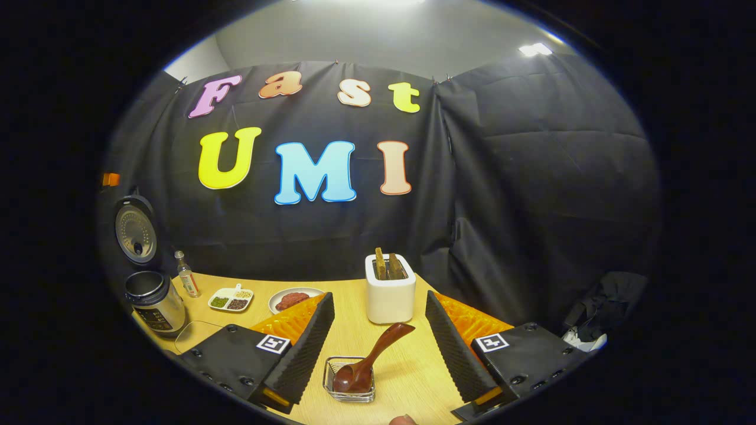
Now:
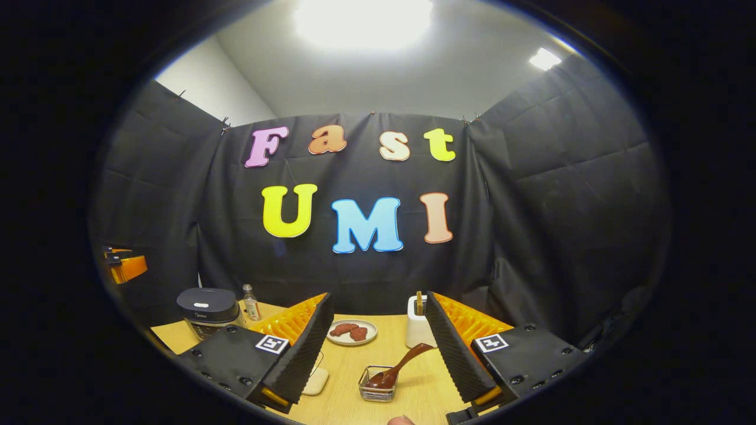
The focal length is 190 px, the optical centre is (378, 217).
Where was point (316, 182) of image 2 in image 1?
[261, 125]
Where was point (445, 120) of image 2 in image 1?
[413, 76]
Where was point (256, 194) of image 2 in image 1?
[195, 144]
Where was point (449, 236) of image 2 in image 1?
[407, 188]
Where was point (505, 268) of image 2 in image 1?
[467, 228]
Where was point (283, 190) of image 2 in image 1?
[224, 136]
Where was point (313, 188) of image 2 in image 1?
[257, 131]
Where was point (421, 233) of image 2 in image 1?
[376, 182]
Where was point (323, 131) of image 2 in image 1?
[278, 77]
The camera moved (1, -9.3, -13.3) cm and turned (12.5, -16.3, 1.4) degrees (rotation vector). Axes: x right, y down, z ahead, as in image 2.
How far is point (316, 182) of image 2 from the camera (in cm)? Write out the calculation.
In image 1: (261, 125)
Lens distortion: too large to triangulate
Estimated depth: about 107.4 cm
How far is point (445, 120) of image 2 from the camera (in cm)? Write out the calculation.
In image 1: (413, 76)
Lens distortion: too large to triangulate
Estimated depth: about 130.7 cm
